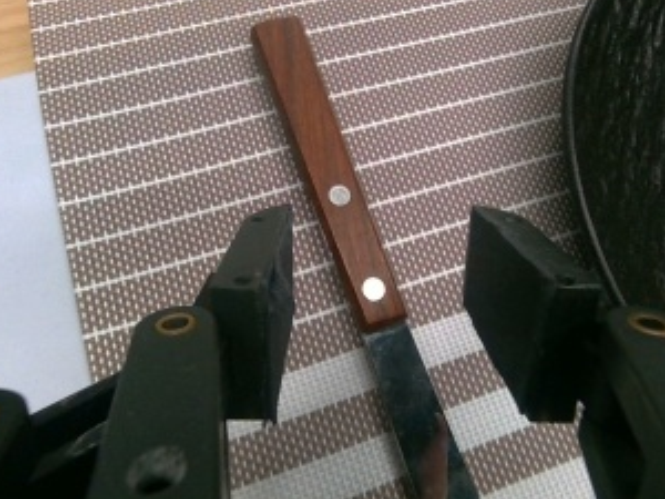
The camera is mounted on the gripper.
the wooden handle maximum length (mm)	97
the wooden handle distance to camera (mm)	145
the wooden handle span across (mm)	14
